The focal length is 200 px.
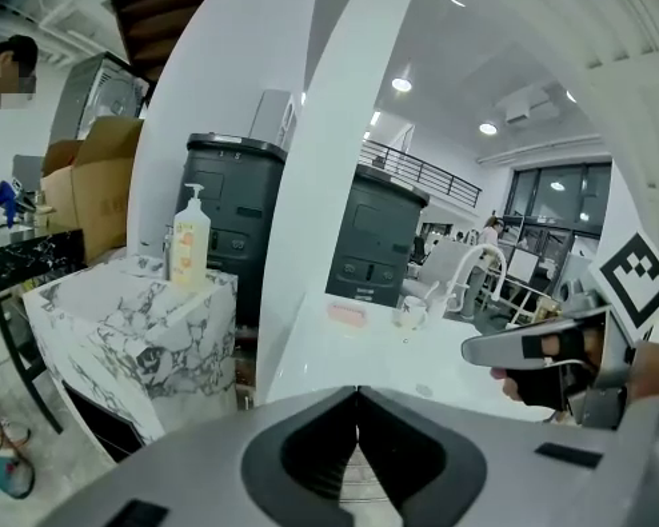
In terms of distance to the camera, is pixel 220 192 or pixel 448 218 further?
pixel 448 218

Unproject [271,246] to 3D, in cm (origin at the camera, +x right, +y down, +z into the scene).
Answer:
(-18.8, -5.8, 65.3)

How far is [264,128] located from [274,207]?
1430 mm

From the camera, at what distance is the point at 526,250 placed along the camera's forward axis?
6.697ft

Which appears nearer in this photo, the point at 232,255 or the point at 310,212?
the point at 310,212

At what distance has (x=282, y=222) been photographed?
2.091 ft

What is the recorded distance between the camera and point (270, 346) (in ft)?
2.37

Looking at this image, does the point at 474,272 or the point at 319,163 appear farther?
the point at 474,272

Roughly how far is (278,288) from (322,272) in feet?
0.53

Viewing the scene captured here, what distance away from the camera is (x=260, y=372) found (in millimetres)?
743

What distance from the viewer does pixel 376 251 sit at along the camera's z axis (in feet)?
3.29

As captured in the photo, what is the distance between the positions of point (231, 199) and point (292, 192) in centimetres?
45.8

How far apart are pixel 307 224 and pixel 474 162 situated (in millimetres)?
7834

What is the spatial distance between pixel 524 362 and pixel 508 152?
7524 millimetres

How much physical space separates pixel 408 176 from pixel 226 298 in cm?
651.0

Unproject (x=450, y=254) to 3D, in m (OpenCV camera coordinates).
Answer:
(1.008, -0.100, 1.524)

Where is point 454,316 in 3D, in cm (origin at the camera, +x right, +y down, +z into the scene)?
(174.8, 72.4, 243.9)

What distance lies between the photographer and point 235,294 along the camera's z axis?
26.42 inches

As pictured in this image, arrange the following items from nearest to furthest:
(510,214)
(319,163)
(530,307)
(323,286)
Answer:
(319,163), (323,286), (530,307), (510,214)

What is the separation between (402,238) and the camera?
1030 mm

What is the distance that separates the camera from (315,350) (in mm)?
398

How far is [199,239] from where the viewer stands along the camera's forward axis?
560 millimetres

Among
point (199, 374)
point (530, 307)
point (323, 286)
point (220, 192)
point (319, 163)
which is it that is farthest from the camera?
point (530, 307)
